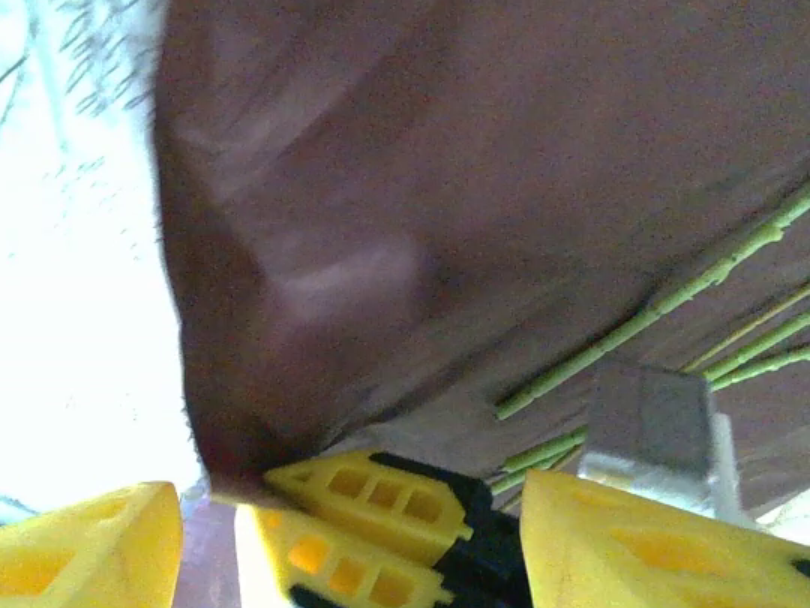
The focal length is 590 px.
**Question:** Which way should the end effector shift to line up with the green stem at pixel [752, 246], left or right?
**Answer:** Right

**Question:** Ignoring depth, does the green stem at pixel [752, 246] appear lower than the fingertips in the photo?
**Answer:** No

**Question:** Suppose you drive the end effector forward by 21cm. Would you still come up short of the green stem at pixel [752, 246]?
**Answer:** No

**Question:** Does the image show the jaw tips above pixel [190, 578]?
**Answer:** Yes

